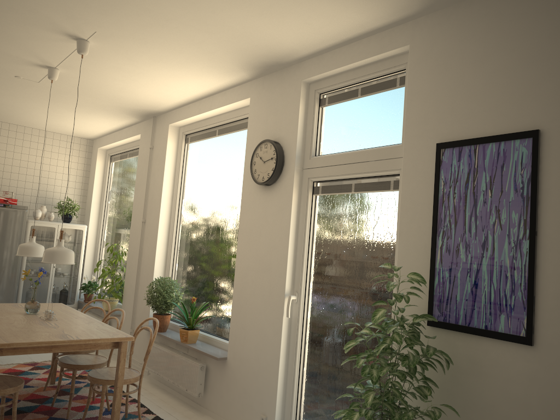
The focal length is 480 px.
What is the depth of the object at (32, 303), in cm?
405.0
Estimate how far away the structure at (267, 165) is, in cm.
387.4
